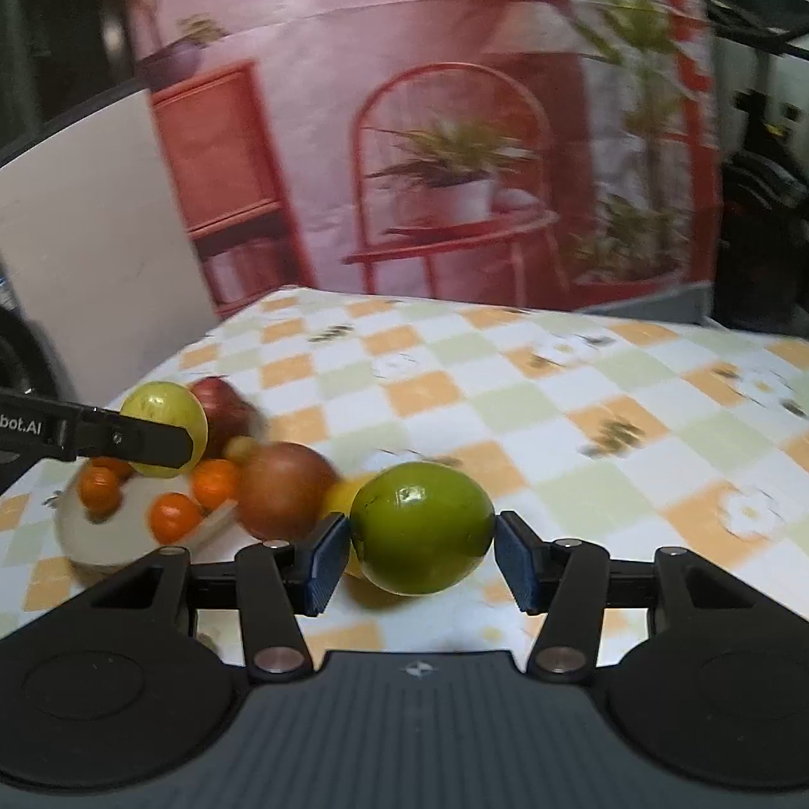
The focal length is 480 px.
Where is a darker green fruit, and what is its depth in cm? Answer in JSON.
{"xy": [422, 525], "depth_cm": 12.6}
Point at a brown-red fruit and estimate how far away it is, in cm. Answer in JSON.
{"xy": [283, 491], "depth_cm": 24.4}
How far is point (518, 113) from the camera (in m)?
0.81
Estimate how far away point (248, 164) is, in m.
0.75
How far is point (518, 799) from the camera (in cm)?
3.3
